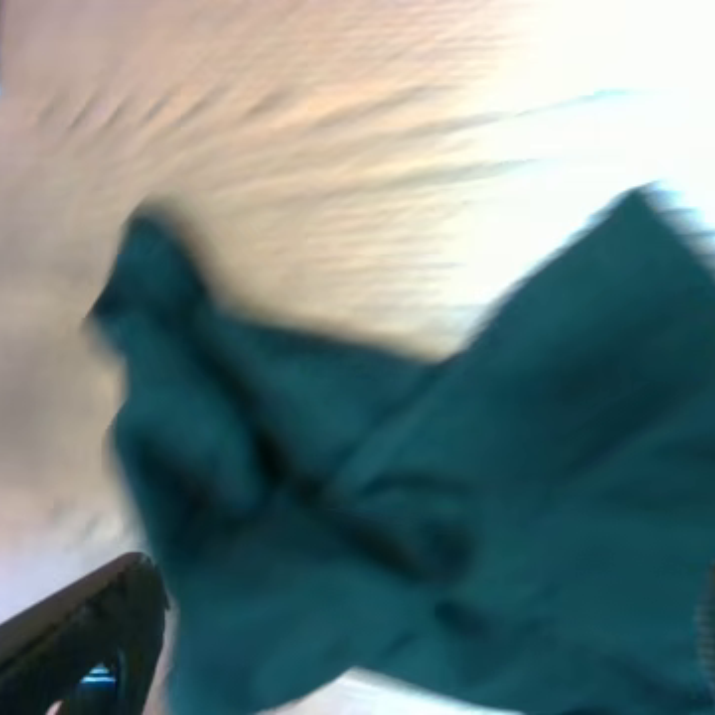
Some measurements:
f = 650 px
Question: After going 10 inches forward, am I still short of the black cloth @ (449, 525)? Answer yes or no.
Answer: No.

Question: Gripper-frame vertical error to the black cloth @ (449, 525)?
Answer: Down: 5.7 inches.

